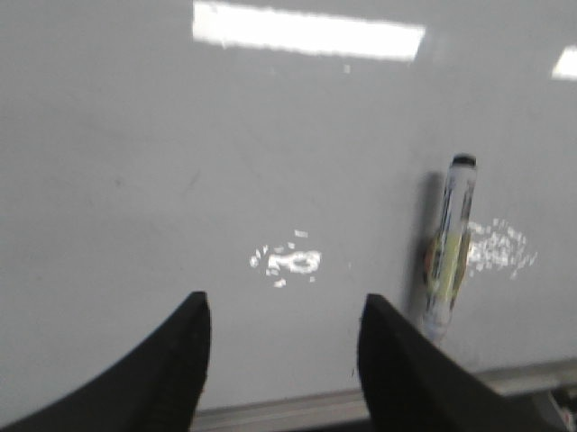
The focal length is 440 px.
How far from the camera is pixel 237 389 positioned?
0.24 meters

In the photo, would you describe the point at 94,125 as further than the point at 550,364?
No

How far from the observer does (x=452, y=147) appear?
28.3cm

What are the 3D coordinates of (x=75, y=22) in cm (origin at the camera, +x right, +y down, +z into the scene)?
(-10.3, -8.5, 21.7)

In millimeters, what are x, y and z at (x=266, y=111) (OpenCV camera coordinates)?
(-13, -48, 246)

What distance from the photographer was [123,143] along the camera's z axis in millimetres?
223

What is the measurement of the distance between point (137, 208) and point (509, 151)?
236 mm

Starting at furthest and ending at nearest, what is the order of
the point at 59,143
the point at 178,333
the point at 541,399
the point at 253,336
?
1. the point at 541,399
2. the point at 253,336
3. the point at 59,143
4. the point at 178,333

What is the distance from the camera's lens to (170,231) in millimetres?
231

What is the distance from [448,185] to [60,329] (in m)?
0.23

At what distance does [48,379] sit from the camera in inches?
8.39

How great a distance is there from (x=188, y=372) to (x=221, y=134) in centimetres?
17.2

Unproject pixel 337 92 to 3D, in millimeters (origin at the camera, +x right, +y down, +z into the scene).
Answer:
(28, -62, 260)

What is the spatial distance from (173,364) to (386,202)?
20.7cm

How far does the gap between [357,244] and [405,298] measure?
0.151 feet

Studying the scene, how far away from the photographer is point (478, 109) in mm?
289

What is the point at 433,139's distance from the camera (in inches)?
10.97

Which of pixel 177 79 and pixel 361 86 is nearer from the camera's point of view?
pixel 177 79

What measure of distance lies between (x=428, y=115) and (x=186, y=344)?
0.23 metres

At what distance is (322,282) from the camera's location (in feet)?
0.84

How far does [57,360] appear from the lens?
21.4cm

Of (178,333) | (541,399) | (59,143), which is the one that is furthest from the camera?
(541,399)

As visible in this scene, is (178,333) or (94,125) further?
(94,125)
